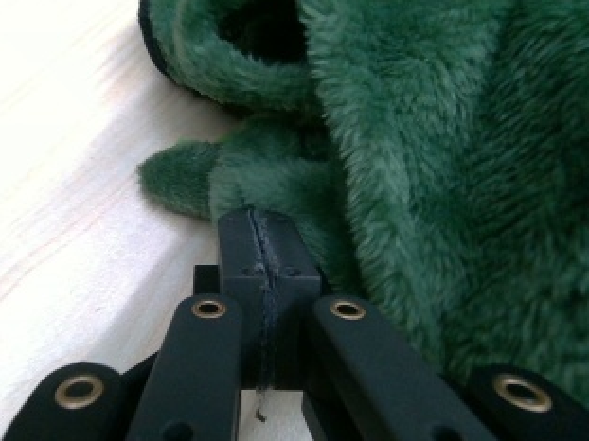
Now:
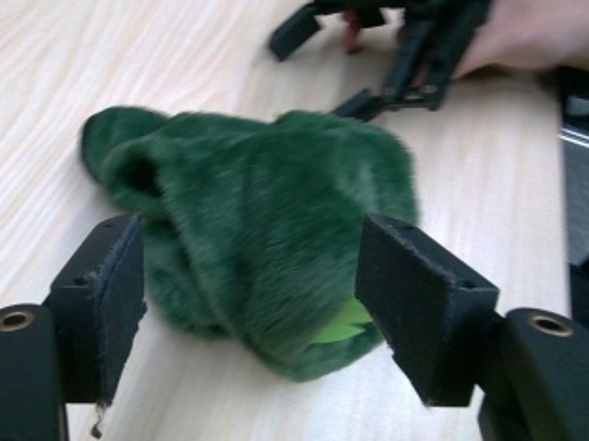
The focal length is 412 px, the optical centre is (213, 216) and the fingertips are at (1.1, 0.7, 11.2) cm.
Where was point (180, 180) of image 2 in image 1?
[349, 14]
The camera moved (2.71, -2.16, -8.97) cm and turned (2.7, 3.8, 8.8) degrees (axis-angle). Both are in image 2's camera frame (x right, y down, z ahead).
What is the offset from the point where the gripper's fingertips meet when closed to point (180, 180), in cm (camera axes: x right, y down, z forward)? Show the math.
Same point in image 1: (349, 14)
Lens distortion: small
With the camera's turn undone = (349, 14) rotated by (-2.7, -3.8, -8.8) degrees = (287, 25)
Shift in y = 25 - 180 = -155 px
Pixels from centre = 25 - 216 = -191 px
Depth = (focal length * move down - pixels from centre * move ahead) / shift = (412 * (-2.16) - (-191) * (-8.97)) / (-155) = (-889.92 - 1713.27) / (-155) = -2603.19 / (-155) = 16.8 cm
Right of the camera = (x - centre x) * depth / focal length = (180 - 213) * 16.8 / 412 = -1.3 cm
Down from the camera = (y - centre y) * depth / focal length = (180 - 216) * 16.8 / 412 = -1.5 cm
Offset = (right, down, depth) - fingertips = (-1.3, -1.5, 16.8) - (1.1, 0.7, 11.2) = (-2.4, -2.2, 5.6) cm
Between the fingers? no
